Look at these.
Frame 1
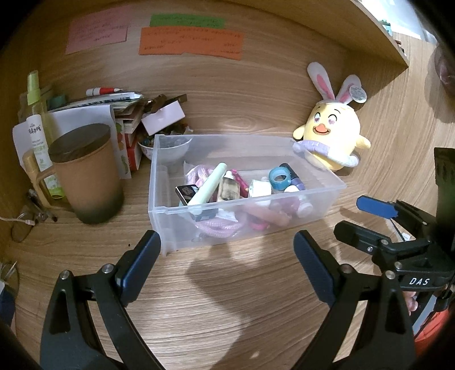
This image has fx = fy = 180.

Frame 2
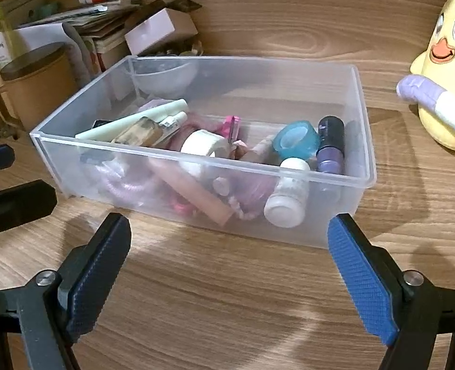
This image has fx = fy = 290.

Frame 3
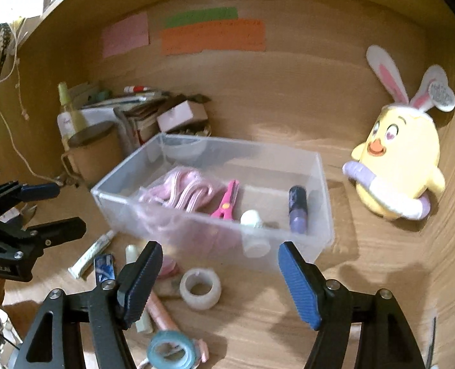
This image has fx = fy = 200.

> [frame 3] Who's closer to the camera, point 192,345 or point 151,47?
Point 192,345.
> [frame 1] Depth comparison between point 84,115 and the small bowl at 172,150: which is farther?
The small bowl at 172,150.
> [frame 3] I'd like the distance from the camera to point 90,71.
Roughly 38.5 centimetres.
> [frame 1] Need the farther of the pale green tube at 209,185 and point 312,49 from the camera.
Point 312,49.
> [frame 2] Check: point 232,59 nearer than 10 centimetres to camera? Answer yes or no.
No.
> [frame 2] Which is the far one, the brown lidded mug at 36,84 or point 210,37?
Point 210,37.
